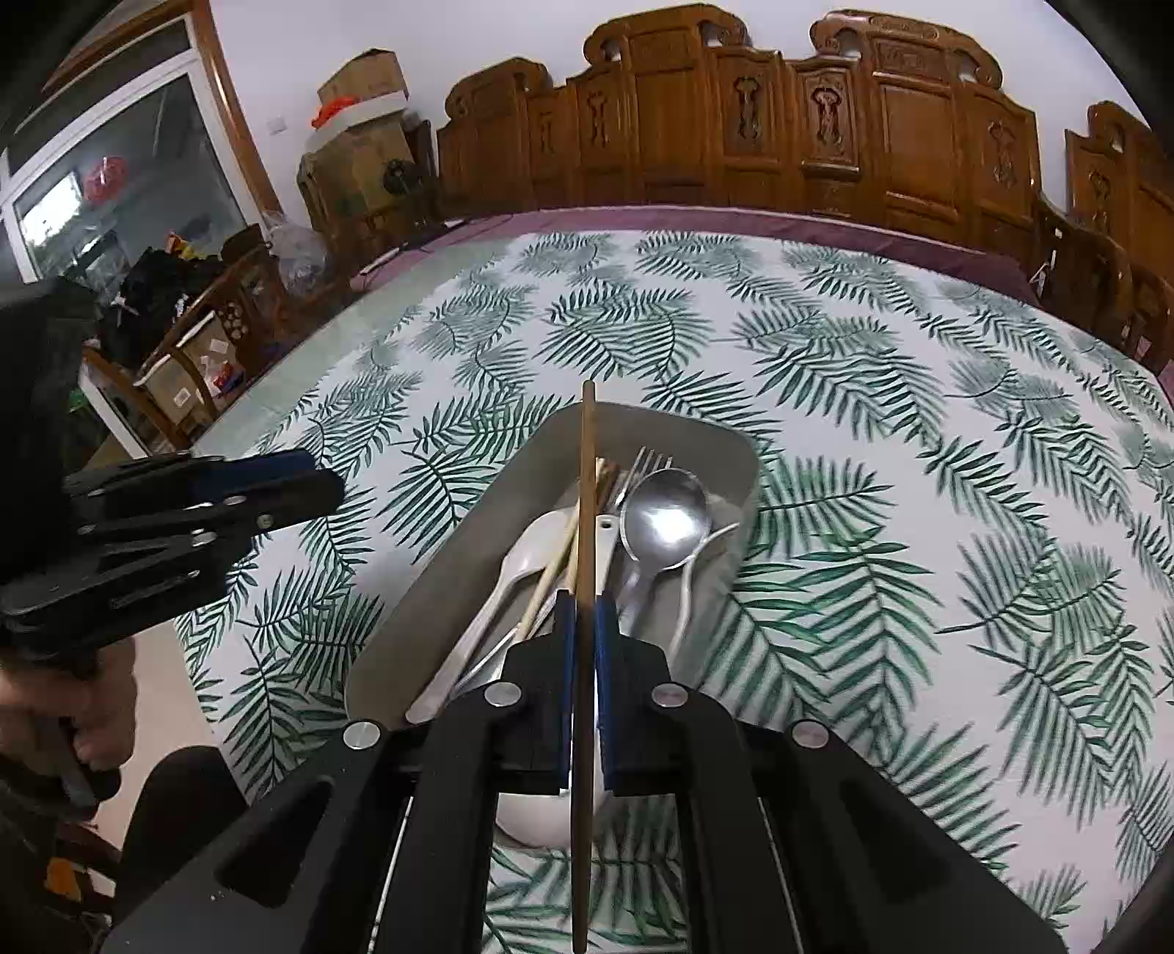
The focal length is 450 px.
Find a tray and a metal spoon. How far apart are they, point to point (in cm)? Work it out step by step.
Tray: pixel (417, 634), depth ~ 20.2 cm
Metal spoon: pixel (666, 521), depth ~ 21.2 cm
Offset across the image ~ 13.2 cm
Depth offset = 21.2 - 20.2 = 1.0 cm
Total distance = sqrt(offset across the image**2 + depth offset**2) = sqrt(13.2**2 + 1.0**2) = 13.2 cm
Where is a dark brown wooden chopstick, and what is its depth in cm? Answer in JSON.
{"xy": [585, 584], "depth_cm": 13.1}
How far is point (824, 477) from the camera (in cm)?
24.9
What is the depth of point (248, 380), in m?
0.963
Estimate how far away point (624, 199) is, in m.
1.189
